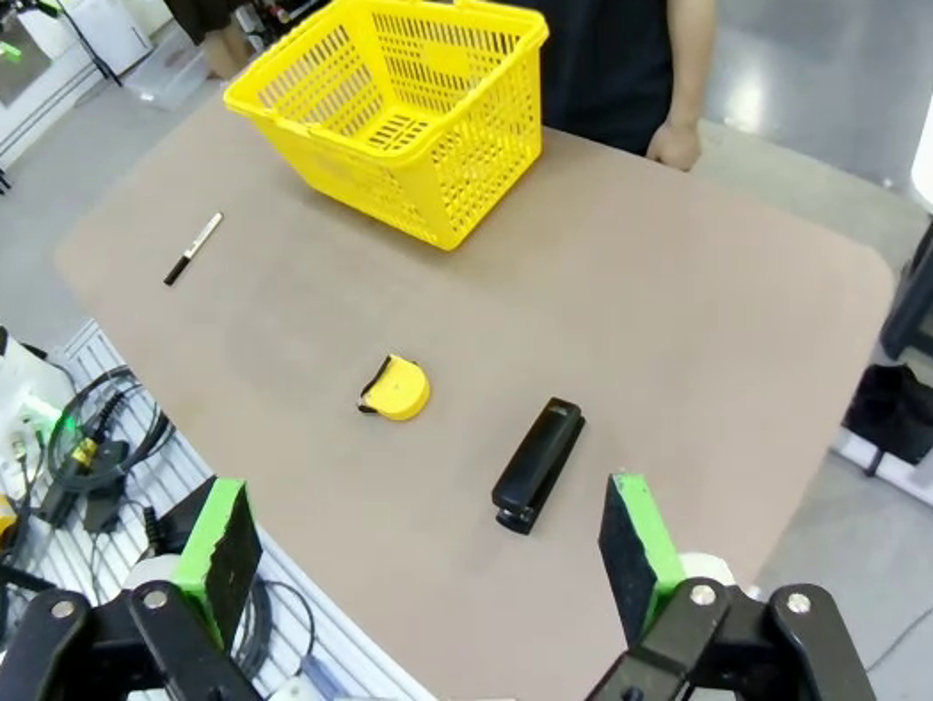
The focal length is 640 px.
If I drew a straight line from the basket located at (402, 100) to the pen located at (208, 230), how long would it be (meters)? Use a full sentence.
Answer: The Euclidean distance from the basket located at (402, 100) to the pen located at (208, 230) measures 0.348 m.
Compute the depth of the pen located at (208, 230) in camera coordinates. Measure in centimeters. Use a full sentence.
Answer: The range from the camera to the pen located at (208, 230) is 92.6 cm.
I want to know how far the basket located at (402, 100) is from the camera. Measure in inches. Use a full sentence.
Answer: The distance from the camera to the basket located at (402, 100) is 36.5 in.
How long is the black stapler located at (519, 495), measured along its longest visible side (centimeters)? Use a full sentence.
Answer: The maximum extent of the black stapler located at (519, 495) is roughly 12.0 cm.
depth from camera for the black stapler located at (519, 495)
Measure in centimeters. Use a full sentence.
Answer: The black stapler located at (519, 495) lies at roughly 50.0 cm from the camera.
